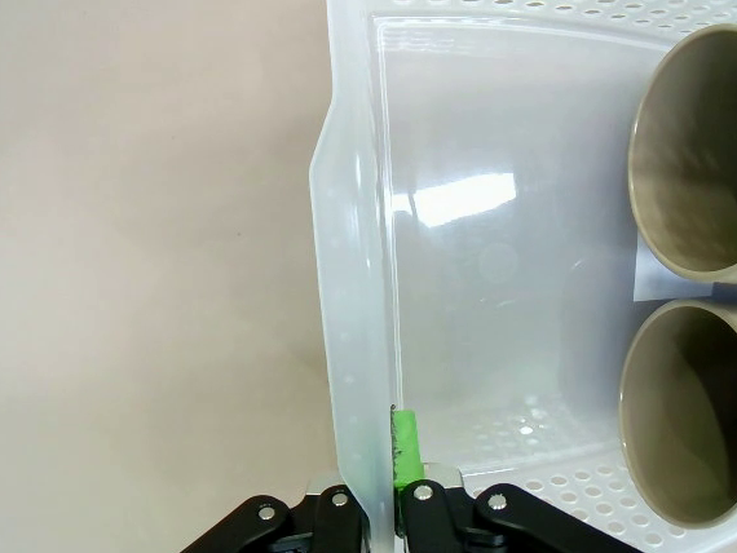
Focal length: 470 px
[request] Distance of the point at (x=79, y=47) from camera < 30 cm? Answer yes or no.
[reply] Yes.
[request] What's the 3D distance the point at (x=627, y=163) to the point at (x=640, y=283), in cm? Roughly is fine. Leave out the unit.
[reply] 5
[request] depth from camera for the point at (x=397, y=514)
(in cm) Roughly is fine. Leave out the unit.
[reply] 10
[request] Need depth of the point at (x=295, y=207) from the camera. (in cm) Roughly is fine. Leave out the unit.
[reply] 19
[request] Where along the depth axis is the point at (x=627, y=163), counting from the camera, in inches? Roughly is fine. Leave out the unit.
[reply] 6
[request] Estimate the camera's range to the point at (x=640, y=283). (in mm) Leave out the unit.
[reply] 180
